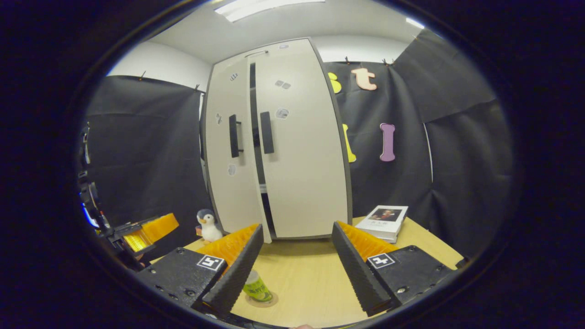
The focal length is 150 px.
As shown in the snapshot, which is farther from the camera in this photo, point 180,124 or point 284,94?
point 180,124

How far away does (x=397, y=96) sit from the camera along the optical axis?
0.674 meters

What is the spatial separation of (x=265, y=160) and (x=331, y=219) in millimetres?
249

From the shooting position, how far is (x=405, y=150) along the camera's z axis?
784mm

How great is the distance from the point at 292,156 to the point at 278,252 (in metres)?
0.453

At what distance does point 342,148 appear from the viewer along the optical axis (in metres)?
0.342

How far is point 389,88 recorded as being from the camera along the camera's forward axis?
2.375 feet

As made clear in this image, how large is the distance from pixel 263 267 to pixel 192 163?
0.721 metres

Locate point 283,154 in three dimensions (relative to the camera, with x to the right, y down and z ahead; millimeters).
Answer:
(-26, -38, 364)

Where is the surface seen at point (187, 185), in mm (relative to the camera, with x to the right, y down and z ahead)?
(-608, 112, 675)

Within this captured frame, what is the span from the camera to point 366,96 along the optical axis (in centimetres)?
80.8

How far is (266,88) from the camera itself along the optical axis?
0.356m

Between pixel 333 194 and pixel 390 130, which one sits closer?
pixel 333 194

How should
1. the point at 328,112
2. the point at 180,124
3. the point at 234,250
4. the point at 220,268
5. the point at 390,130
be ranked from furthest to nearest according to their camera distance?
the point at 390,130, the point at 180,124, the point at 328,112, the point at 234,250, the point at 220,268

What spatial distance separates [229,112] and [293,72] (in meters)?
0.228

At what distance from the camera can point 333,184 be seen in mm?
351

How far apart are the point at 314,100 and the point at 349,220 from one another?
0.373 meters

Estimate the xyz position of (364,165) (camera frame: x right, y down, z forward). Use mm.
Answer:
(462, -18, 873)

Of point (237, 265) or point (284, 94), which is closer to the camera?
point (237, 265)

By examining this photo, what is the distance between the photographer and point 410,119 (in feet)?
2.174

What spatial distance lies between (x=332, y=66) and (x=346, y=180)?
104.7cm

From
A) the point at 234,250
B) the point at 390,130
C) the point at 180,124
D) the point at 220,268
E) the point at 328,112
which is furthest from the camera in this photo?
the point at 390,130

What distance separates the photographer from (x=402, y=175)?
81.3 cm
